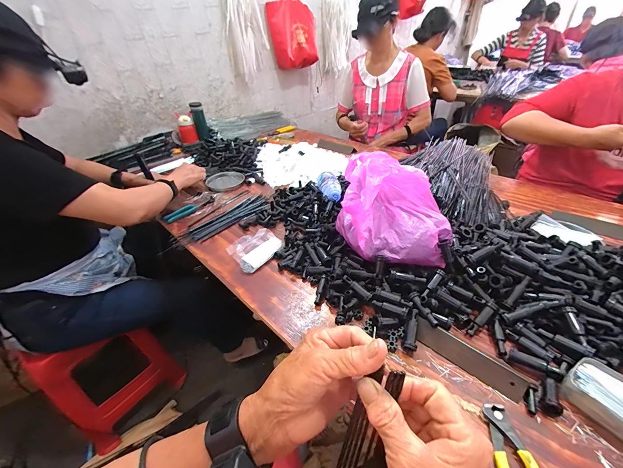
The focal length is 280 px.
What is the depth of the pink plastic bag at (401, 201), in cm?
60.8
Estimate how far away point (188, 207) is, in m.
0.874
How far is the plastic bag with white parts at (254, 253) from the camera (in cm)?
67.4
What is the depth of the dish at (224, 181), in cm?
102.5
